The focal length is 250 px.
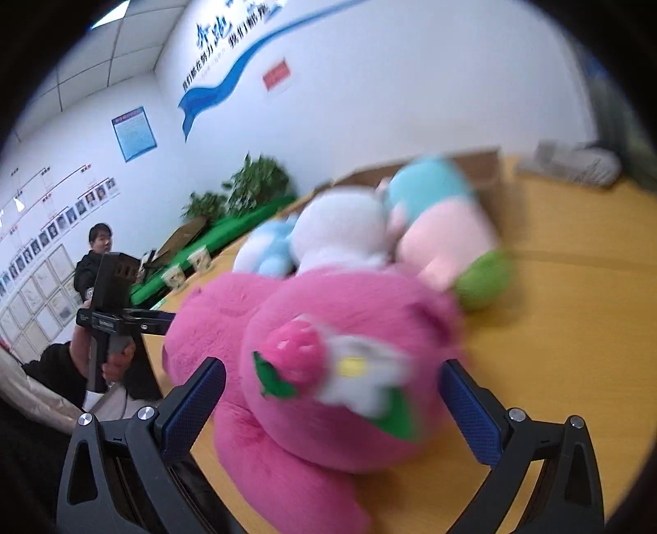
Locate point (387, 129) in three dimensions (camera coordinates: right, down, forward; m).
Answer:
(0.263, -0.710, 0.983)

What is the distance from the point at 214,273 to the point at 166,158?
2246 millimetres

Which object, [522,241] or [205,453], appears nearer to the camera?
[205,453]

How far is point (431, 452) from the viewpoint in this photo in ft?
0.445

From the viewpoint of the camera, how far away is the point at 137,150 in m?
1.723

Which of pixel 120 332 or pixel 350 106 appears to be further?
pixel 350 106

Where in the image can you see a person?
[97,254]

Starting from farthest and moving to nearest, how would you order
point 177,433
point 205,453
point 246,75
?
point 246,75
point 205,453
point 177,433

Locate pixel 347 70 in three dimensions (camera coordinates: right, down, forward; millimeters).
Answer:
(84, -995, 868)

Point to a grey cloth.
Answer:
[575,164]

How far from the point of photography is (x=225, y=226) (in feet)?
4.951

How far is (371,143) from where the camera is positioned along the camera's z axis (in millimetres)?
1079

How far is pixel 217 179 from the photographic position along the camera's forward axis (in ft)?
6.705

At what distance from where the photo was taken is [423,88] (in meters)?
0.757

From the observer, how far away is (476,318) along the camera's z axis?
21.9 centimetres

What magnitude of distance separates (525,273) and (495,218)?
0.104 m

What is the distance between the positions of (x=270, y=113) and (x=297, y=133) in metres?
0.250

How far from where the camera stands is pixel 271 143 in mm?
1431

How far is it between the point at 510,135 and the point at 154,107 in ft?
10.053
